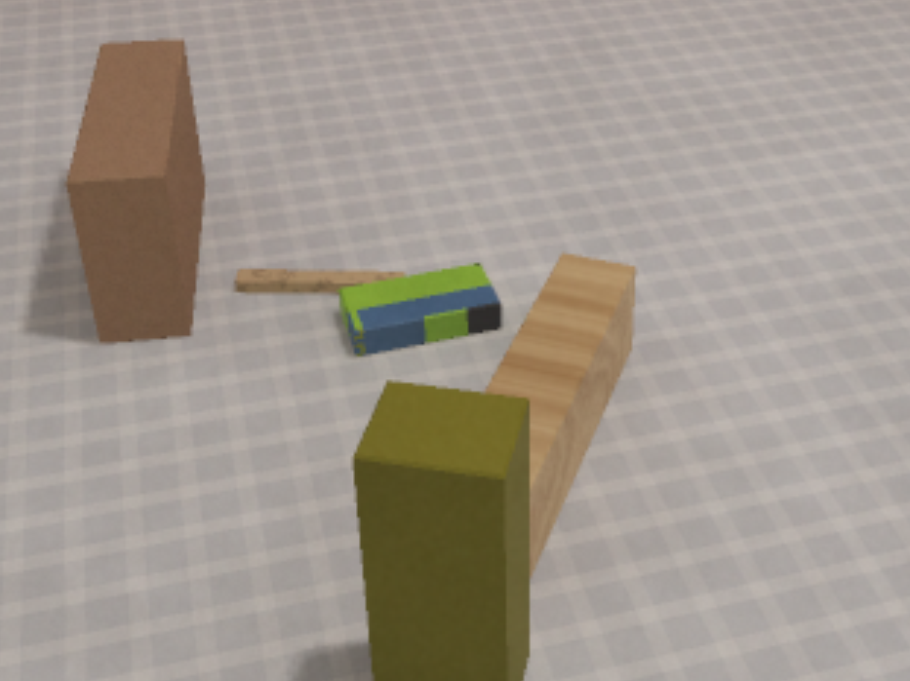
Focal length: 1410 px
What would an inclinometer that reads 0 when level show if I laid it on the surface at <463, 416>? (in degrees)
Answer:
0°
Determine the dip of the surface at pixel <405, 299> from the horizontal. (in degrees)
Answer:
0°
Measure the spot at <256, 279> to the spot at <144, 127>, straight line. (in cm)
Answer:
7.1 centimetres
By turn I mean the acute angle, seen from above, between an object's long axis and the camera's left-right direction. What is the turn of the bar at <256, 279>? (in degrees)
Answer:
4°
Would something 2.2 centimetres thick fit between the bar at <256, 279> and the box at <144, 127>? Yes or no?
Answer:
No
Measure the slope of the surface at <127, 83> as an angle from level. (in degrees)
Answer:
0°
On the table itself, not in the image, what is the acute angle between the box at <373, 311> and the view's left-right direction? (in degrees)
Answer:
15°
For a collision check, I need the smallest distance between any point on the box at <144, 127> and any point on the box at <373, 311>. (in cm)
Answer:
5.3 centimetres
